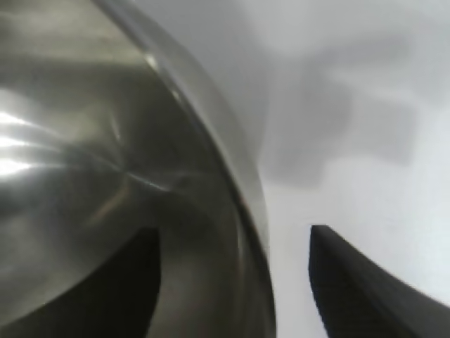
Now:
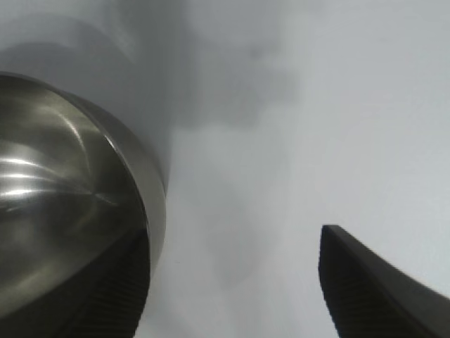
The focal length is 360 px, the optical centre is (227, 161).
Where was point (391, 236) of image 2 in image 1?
out of view
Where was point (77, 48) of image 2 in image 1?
out of view
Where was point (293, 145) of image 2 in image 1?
out of view
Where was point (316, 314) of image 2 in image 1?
out of view
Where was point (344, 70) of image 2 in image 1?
out of view
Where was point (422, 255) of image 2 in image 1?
out of view
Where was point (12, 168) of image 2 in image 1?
out of view
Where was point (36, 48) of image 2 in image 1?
out of view
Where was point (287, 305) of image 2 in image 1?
out of view
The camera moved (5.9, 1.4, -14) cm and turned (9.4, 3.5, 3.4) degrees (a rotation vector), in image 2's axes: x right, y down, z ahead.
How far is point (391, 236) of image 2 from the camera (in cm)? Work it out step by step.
Same point in image 1: out of view, so can't triangulate
Estimated depth ≈ 27.7 cm
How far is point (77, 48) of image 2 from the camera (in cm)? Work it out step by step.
Same point in image 1: out of view, so can't triangulate
Estimated depth ≈ 31.5 cm
